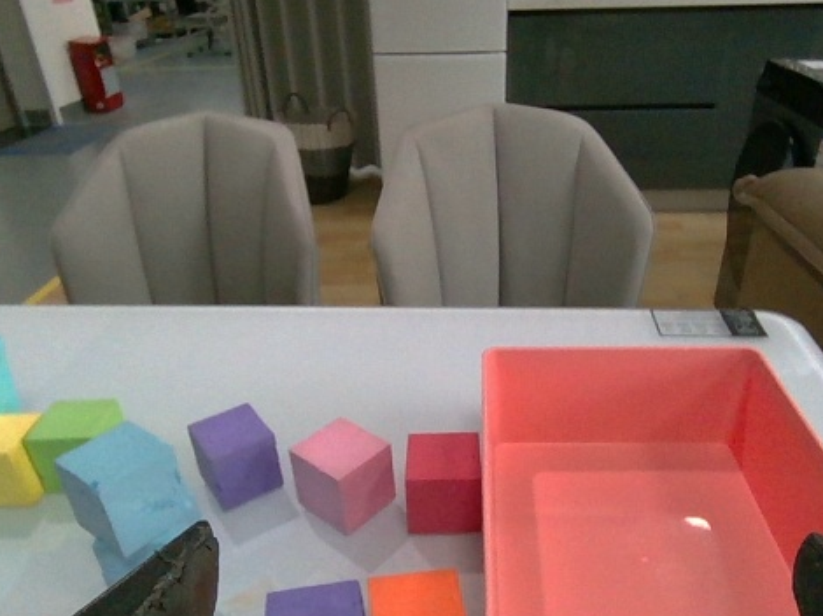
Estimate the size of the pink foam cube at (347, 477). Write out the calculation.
Actual size ≈ 8.4 cm
Endpoints: (317, 432), (372, 515)
Size in the image = √((372 - 317)² + (515 - 432)²) = 100 px
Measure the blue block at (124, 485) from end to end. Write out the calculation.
Actual size ≈ 8.4 cm
Endpoints: (103, 434), (149, 542)
Size in the image = √((149 - 103)² + (542 - 434)²) = 117 px
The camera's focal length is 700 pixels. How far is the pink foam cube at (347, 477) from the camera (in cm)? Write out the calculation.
Depth = focal length × actual size / size in the image = 700 × 8.4 / 100 = 58.8 cm
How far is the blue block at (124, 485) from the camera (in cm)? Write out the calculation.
Depth = focal length × actual size / size in the image = 700 × 8.4 / 117 = 50.3 cm
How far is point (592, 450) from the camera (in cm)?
65.9
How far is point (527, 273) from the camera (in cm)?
121.7
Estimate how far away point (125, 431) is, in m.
0.502
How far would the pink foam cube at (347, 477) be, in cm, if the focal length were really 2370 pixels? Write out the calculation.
Depth = focal length × actual size / size in the image = 2370 × 8.4 / 100 = 199.1 cm
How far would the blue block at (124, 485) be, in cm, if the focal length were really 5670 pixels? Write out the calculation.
Depth = focal length × actual size / size in the image = 5670 × 8.4 / 117 = 407.1 cm
